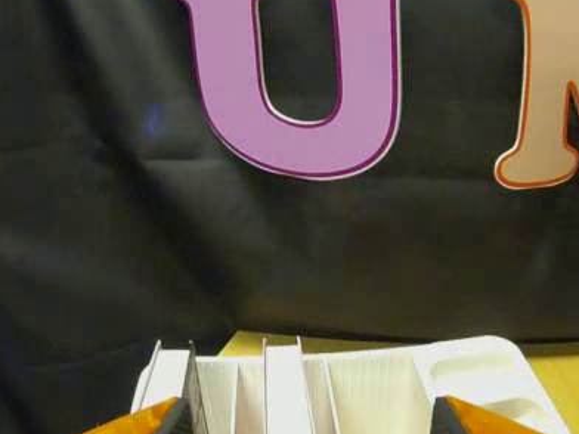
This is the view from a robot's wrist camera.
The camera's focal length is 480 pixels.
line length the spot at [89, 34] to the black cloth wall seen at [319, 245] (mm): 432
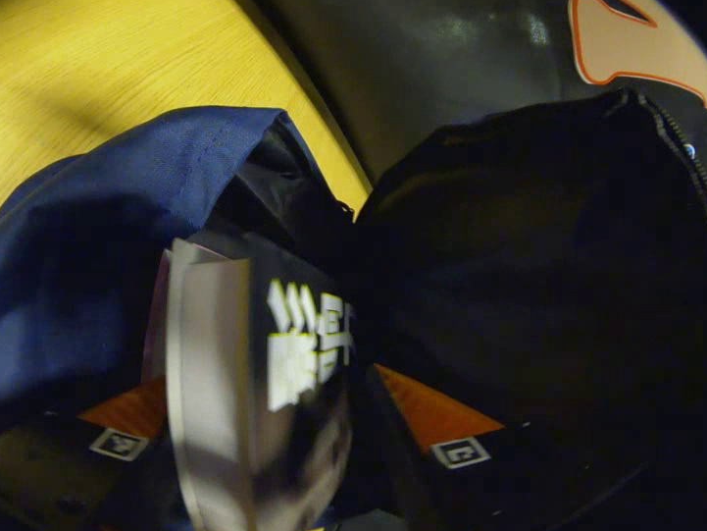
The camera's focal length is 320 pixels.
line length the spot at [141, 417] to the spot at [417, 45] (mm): 424
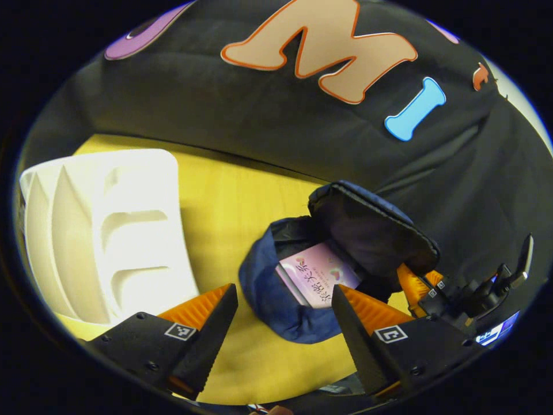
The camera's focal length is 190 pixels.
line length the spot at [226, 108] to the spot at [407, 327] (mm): 460
